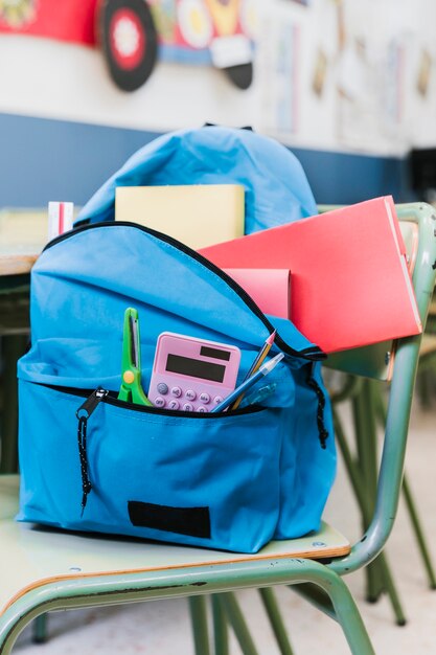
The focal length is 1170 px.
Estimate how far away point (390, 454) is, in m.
1.161
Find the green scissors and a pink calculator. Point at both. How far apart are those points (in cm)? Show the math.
Green scissors: at (132, 362), depth ≈ 108.5 cm
Pink calculator: at (192, 373), depth ≈ 107.4 cm
Gap in the image plane ≈ 5.7 cm
Depth gap = 108.5 - 107.4 = 1.1 cm
Straight-line distance = √(gap in the image plane² + depth gap²) = √(5.7² + 1.1²) = 5.8 cm
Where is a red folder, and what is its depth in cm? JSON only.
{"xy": [338, 273], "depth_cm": 117.0}
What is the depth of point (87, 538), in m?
1.139
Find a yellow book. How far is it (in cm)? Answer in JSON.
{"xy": [185, 210], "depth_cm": 130.1}
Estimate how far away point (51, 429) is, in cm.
110.4
